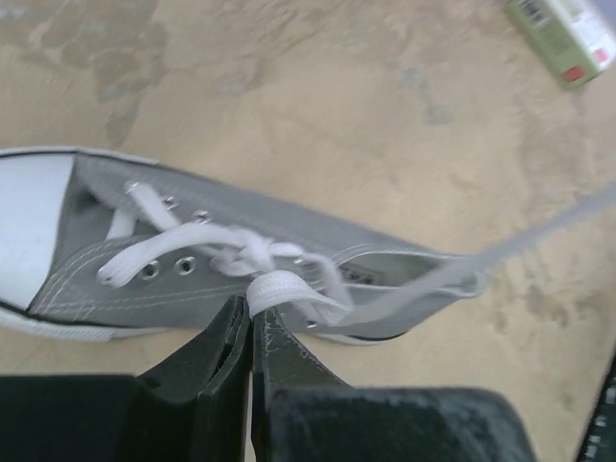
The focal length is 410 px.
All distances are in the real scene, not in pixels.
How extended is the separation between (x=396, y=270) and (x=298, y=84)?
0.510ft

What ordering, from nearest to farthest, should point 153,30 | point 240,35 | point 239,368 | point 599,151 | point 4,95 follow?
point 239,368, point 4,95, point 153,30, point 240,35, point 599,151

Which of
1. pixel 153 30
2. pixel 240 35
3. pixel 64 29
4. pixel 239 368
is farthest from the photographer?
pixel 240 35

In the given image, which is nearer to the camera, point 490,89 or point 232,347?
point 232,347

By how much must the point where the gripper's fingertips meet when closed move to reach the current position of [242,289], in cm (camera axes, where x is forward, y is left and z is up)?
(3.7, 1.0, 0.0)

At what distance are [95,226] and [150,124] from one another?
92 millimetres

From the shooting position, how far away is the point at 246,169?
0.256 metres

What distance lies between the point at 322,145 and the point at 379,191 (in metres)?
0.052

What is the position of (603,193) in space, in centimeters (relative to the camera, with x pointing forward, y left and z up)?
(42.5, -28.8, 3.6)

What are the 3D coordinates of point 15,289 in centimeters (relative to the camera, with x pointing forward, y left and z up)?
(15.3, 11.5, -2.3)

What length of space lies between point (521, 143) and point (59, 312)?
388mm

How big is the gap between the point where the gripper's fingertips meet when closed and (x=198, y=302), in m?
0.044

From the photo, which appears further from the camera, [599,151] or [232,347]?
[599,151]

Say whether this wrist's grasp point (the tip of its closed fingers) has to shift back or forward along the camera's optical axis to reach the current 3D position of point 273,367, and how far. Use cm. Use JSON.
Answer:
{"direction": "back", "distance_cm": 6.5}

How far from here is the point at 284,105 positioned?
0.926 feet

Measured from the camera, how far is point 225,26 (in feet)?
0.916

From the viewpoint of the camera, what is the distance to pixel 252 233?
0.178 metres

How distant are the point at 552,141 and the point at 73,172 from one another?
416 millimetres

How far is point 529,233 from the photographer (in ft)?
1.177

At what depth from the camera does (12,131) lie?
0.200 m

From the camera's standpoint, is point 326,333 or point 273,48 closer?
point 326,333

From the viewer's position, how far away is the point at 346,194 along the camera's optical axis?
0.935ft

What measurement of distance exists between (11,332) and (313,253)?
0.143m

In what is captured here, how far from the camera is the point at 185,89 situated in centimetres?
25.2

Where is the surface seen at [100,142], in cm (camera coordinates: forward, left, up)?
(21.9, 11.5, 4.9)

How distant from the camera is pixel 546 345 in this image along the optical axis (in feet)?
1.081

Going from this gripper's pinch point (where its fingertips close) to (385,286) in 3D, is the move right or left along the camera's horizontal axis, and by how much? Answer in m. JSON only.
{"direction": "right", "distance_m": 0.058}
